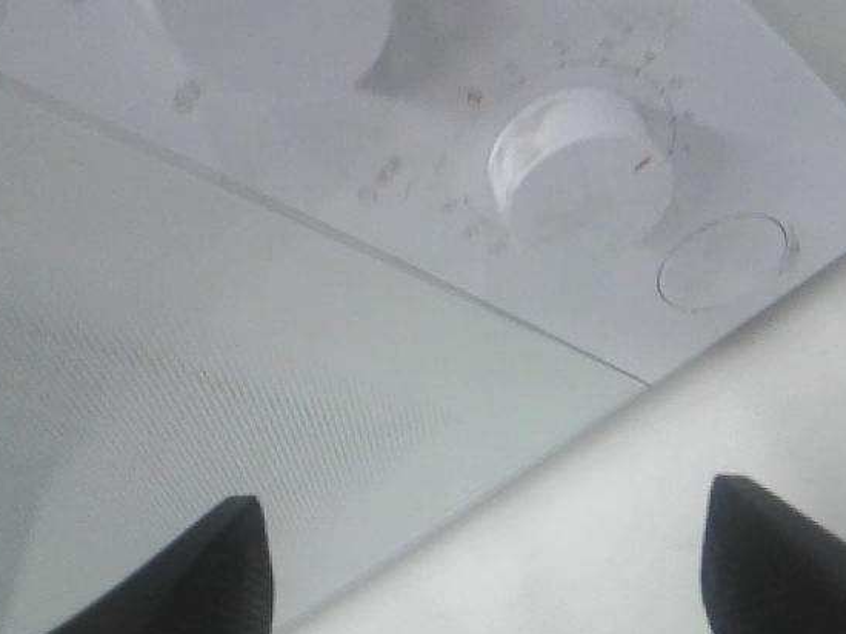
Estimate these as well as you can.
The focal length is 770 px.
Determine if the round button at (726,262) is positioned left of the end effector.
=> no
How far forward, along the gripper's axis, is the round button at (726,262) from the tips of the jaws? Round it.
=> Roughly 3 in ahead of the tips.
